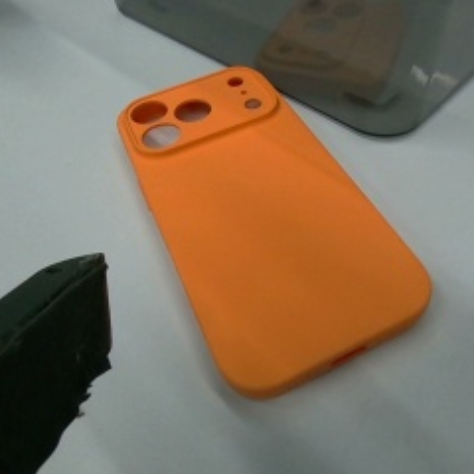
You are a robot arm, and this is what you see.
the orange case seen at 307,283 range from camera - 141 millimetres
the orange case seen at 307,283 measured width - 74 millimetres
